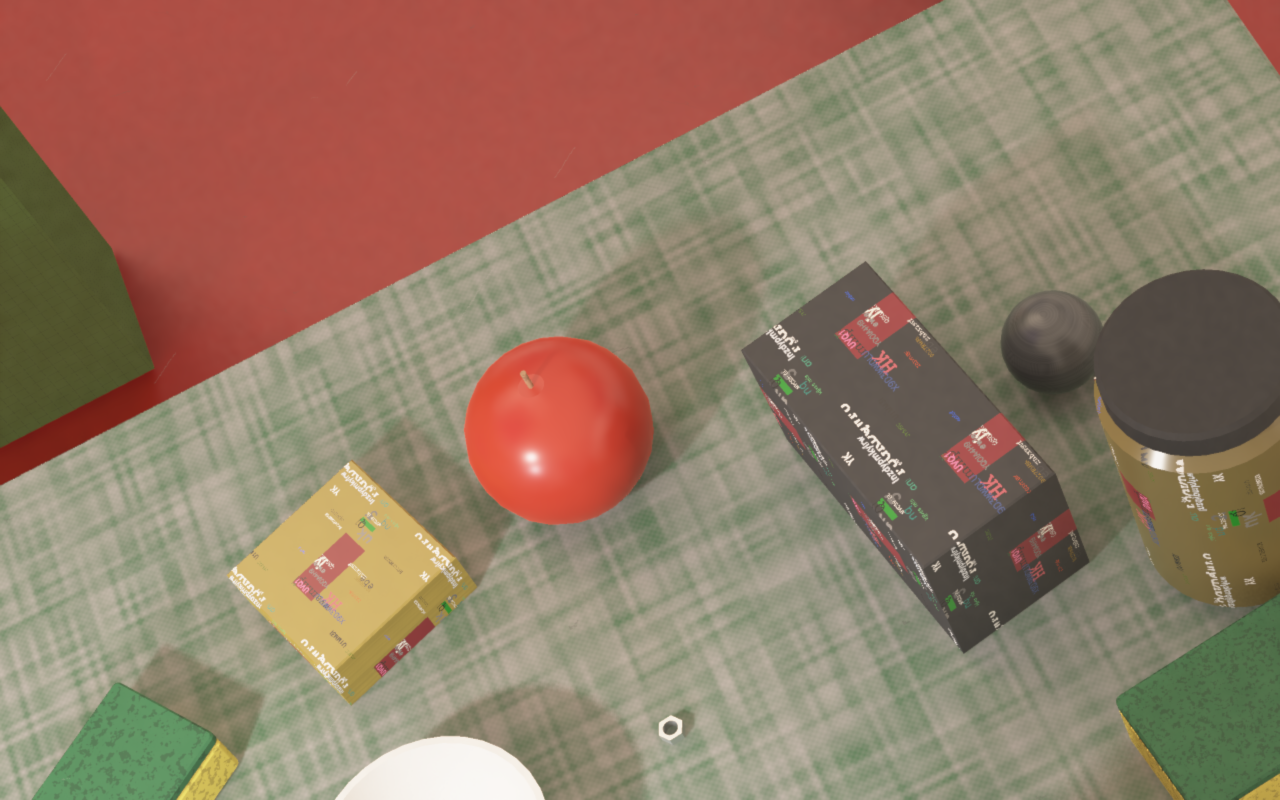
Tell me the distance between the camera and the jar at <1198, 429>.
approximately 1.14 m

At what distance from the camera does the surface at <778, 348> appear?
approximately 1.28 m

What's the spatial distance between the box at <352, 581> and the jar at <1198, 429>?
approximately 0.39 m

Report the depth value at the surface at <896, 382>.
approximately 1.26 m

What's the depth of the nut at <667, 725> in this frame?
approximately 1.29 m

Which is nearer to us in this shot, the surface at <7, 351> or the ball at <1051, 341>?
the ball at <1051, 341>

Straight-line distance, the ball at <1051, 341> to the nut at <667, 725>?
approximately 0.22 m

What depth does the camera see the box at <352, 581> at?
approximately 1.34 m

